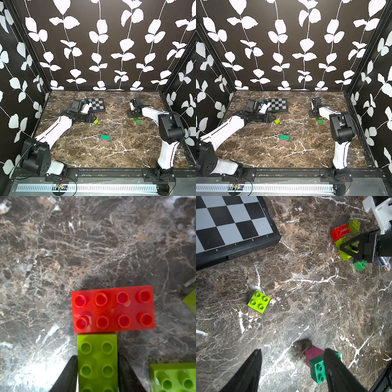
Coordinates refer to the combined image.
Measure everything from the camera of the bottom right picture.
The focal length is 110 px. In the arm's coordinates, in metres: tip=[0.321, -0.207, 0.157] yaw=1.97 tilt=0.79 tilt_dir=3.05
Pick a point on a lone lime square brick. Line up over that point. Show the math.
Lone lime square brick: at (259, 301)
Spot straight below the gripper: (260, 332)
Error right in the image ~ -0.010 m
Error up in the image ~ 0.054 m
Image right, in the arm's axes = (cos(yaw), sin(yaw)) = (cos(1.97), sin(1.97)) = (-0.389, 0.921)
Image up, in the arm's axes = (-sin(yaw), cos(yaw)) = (-0.921, -0.389)
Move = error right * image right + error up * image up = -0.010 * (-0.389, 0.921) + 0.054 * (-0.921, -0.389) = (-0.046, -0.030) m
New position = tip + move = (0.321, -0.207) + (-0.046, -0.030) = (0.275, -0.237) m
Distance to move = sqrt((-0.046)**2 + (-0.030)**2) = 0.055 m
Lined up to begin with (within 0.02 m)? 0.055 >= 0.02, so no
